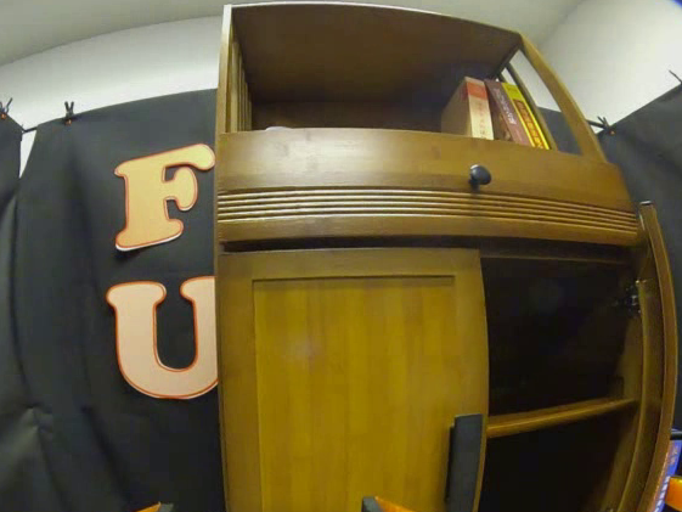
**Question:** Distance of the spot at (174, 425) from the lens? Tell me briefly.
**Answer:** About 788 millimeters from the camera.

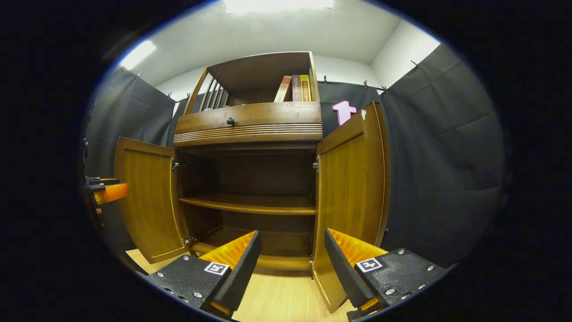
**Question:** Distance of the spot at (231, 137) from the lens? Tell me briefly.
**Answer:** About 435 millimeters from the camera.

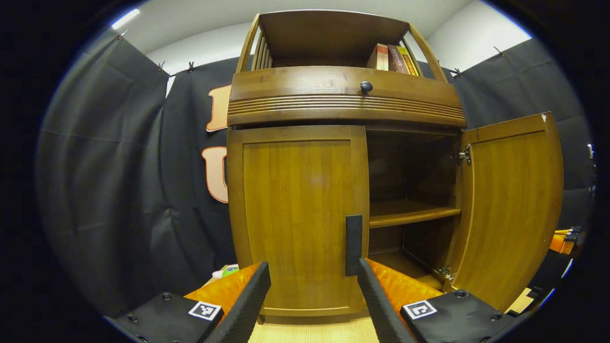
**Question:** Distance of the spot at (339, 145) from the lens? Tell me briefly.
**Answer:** About 359 millimeters from the camera.

